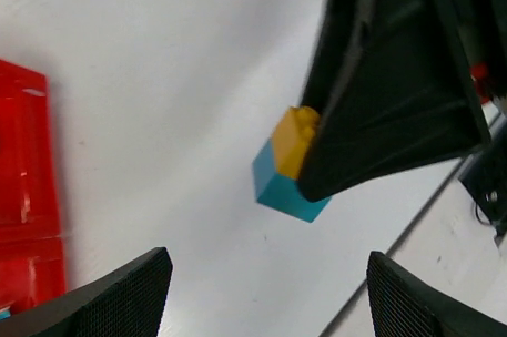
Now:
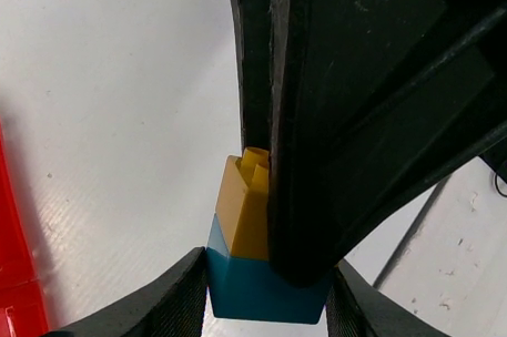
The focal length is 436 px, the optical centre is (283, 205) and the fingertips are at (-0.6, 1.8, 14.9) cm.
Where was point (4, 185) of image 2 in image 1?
[45, 144]
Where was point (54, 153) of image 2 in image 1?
[89, 123]
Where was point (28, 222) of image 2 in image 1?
[58, 183]
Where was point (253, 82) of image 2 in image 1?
[324, 68]
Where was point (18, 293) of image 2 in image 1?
[44, 245]
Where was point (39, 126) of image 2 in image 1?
[80, 96]
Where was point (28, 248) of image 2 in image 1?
[57, 207]
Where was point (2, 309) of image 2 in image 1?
[29, 258]
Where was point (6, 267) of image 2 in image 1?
[36, 220]
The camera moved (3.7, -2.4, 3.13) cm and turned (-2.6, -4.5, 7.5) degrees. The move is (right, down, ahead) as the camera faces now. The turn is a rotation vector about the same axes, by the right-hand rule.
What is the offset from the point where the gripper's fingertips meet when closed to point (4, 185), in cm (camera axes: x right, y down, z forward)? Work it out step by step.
In image 1: (45, 144)
Lens distortion: small
Corrected for the turn = (45, 144) rotated by (2.6, 4.5, -7.5) degrees = (80, 155)
Parallax in x = 80 − 4 = 76 px
Pixels from centre = 80 − 283 = -203 px
Depth = (focal length × move right − pixels from centre × move ahead) / parallax = (436 × 3.7 − (-203) × 3.13) / 76 = (1613.2 − (-635.39)) / 76 = 2248.59 / 76 = 29.6 cm
Right of the camera ≈ -19.2 cm
Down from the camera ≈ -1.4 cm
From the fingertips = (right, down, depth) − fingertips = (-19.2, -1.4, 29.6) − (-0.6, 1.8, 14.9) = (-18.6, -3.2, 14.7) cm
If I closed now, would that point be between the fingertips? no
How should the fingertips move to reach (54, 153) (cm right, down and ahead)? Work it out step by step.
In image 1: (89, 123)
Lens distortion: small
Corrected for the turn = (89, 123) rotated by (2.6, 4.5, -7.5) degrees = (117, 129)
Parallax in x = 117 − 54 = 63 px
Pixels from centre = 117 − 283 = -166 px
Depth = (focal length × move right − pixels from centre × move ahead) / parallax = (436 × 3.7 − (-166) × 3.13) / 63 = (1613.2 − (-519.58)) / 63 = 2132.78 / 63 = 33.9 cm
Right of the camera ≈ -18.0 cm
Down from the camera ≈ -4.1 cm
From the fingertips = (right, down, depth) − fingertips = (-18.0, -4.1, 33.9) − (-0.6, 1.8, 14.9) = (-17.4, -5.9, 19.0) cm
If I closed now, would that point be between the fingertips? no
